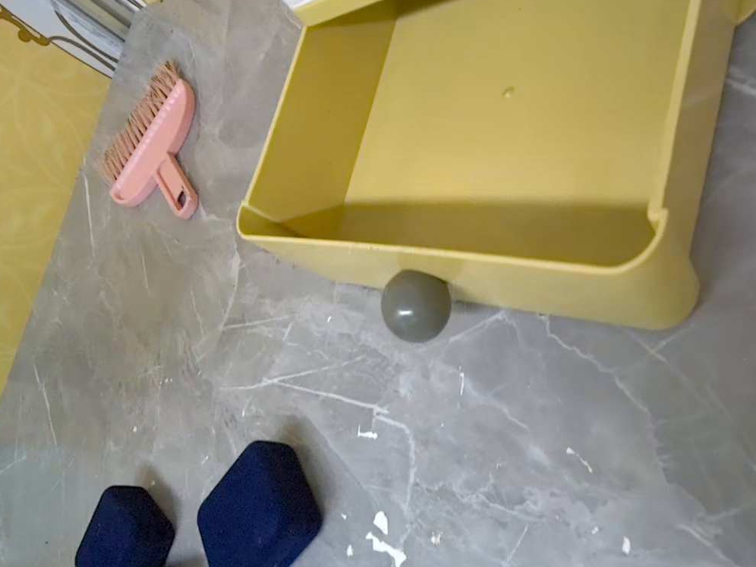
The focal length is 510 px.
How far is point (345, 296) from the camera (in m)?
0.285
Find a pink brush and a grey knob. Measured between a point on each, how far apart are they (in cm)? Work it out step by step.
Pink brush: pixel (141, 159), depth ≈ 47.6 cm
Grey knob: pixel (414, 295), depth ≈ 20.4 cm
Offset in the image plane ≈ 30.0 cm
Depth offset = 47.6 - 20.4 = 27.2 cm
Distance = √(offset in the image plane² + depth offset²) = √(30.0² + 27.2²) = 40.5 cm
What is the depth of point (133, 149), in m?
0.493
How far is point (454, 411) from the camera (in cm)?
22.8
